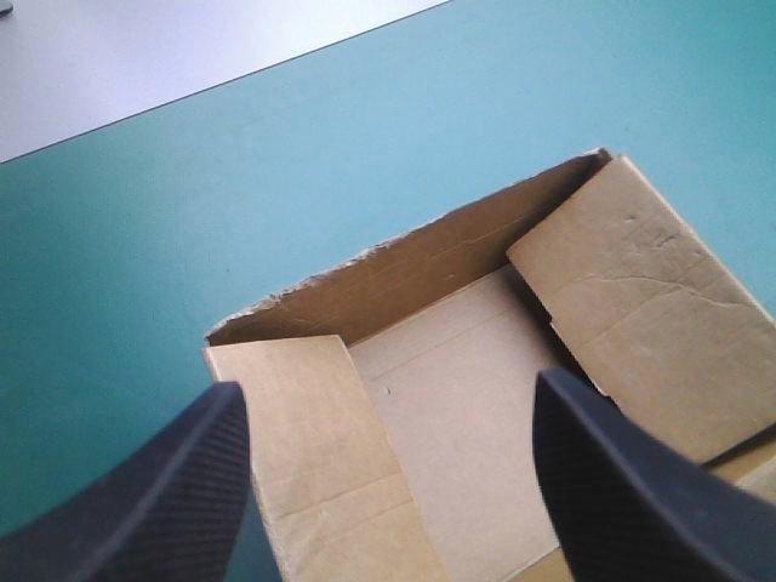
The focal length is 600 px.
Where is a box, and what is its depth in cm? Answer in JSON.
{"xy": [386, 372], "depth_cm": 42.2}
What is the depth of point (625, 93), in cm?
55.1
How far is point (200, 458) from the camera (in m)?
0.093
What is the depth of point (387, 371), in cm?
42.2
